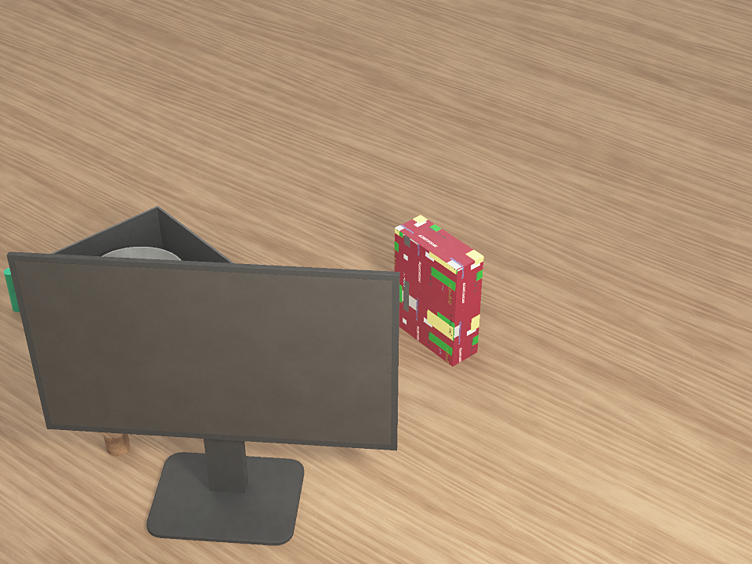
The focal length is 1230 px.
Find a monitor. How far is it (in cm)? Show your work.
Pixel: (215, 373)
Opposite edges: (38, 393), (397, 411)
Apparent size = √((397 - 38)² + (411 - 393)²) = 359 px
Physical size ≈ 51.6 cm
Distance = focal length · physical size / apparent size = 1230 · 51.6 / 359 = 176.8 cm
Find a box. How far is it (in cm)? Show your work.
Pixel: (439, 289)
Opposite edges: (436, 354), (439, 227)
Apparent size = √((439 - 436)² + (354 - 227)²) = 127 px
Physical size ≈ 22.6 cm
Distance = focal length · physical size / apparent size = 1230 · 22.6 / 127 = 218.9 cm
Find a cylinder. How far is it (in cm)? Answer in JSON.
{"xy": [117, 443], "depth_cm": 192.3}
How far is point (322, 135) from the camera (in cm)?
271.1
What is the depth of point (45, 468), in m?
1.920
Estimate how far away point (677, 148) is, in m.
2.667
